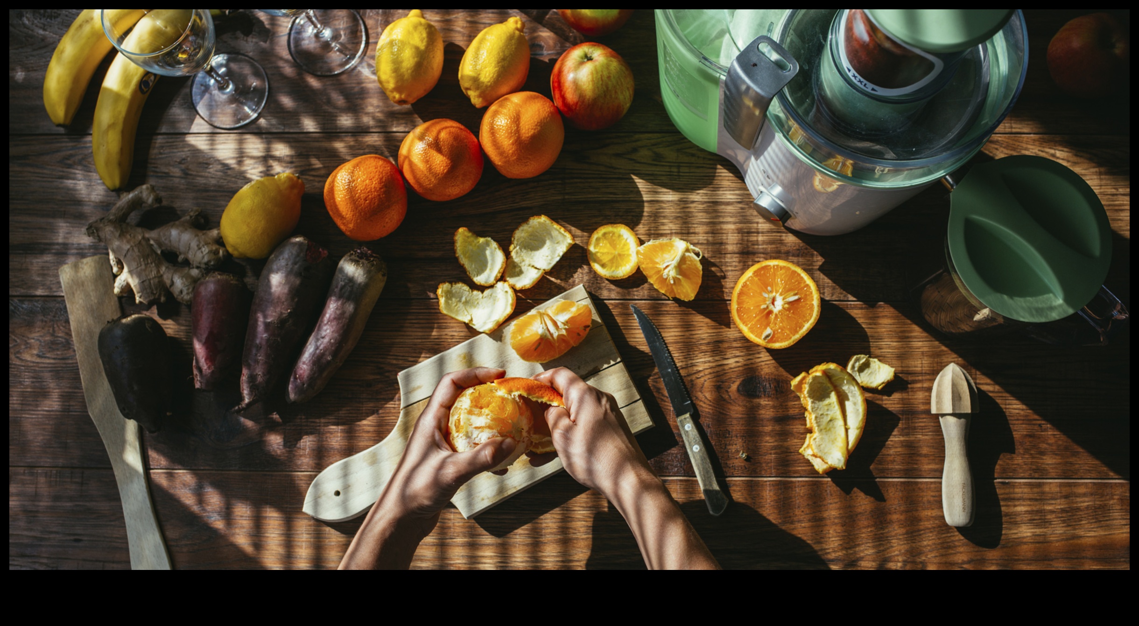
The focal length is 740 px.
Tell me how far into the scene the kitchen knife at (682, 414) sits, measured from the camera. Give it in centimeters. 63
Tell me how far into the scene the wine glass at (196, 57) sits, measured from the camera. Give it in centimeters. 60
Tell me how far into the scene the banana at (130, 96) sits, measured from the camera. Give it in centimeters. 67
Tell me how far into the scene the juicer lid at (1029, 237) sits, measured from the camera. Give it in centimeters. 53
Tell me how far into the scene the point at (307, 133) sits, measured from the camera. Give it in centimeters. 68
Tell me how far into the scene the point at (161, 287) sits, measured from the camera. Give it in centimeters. 65
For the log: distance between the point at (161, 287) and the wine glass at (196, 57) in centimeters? 20
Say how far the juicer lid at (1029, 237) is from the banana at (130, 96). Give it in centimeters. 76
